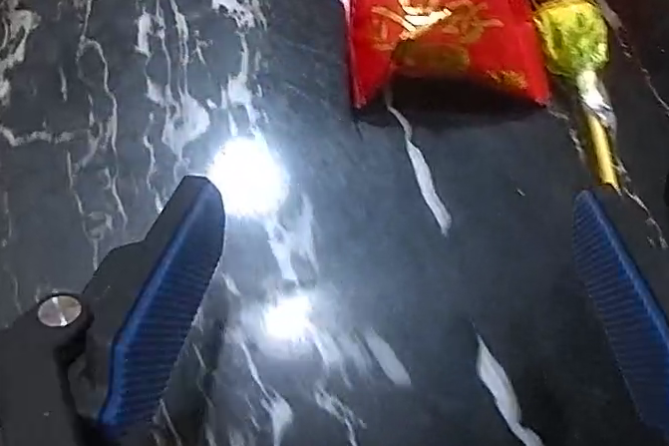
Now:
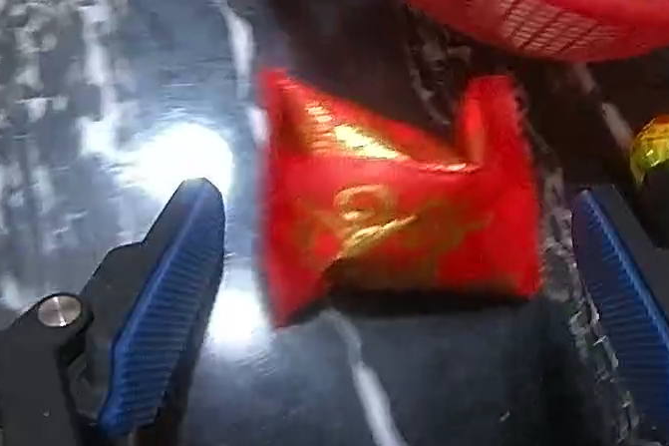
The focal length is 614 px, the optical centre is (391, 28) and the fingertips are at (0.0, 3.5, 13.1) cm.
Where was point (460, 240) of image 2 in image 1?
[484, 34]
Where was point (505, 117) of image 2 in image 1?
out of view
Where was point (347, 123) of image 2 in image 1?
out of view
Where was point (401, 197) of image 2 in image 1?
out of view
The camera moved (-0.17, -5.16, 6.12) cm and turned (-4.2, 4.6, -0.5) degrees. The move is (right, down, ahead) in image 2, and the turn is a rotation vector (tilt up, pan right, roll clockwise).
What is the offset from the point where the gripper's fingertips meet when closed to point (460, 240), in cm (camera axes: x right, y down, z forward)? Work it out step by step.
In image 1: (484, 34)
Lens distortion: small
Corrected for the turn = (484, 34) rotated by (4.2, -4.6, 0.5) degrees = (434, -10)
Parallax in y = -10 - 240 = -250 px
Pixels from centre = -10 - 28 = -38 px
Depth = (focal length × move down - pixels from centre × move ahead) / parallax = (614 × (-5.16) - (-38) × 6.12) / (-250) = (-3168.24 - (-232.56)) / (-250) = -2935.68 / (-250) = 11.7 cm
Right of the camera ≈ 1.4 cm
Down from the camera ≈ 4.3 cm
Offset = (right, down, depth) - fingertips = (1.4, 4.3, 11.7) - (0.0, 3.5, 13.1) = (1.4, 0.8, -1.4) cm
Would closing now pinch that exact spot? yes
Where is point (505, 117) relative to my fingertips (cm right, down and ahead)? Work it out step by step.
In image 1: out of view, so can't triangulate
Depth ≈ 13.0 cm
Right of the camera = (x - centre x) × depth / focal length = (505 - 391) × 13.0 / 614 = 2.4 cm
Down from the camera = (y - centre y) × depth / focal length = (117 - 28) × 13.0 / 614 = 1.9 cm
Offset = (right, down, depth) - fingertips = (2.4, 1.9, 13.0) - (0.0, 3.5, 13.1) = (2.4, -1.6, -0.1) cm
Would closing now pinch that exact spot? maybe
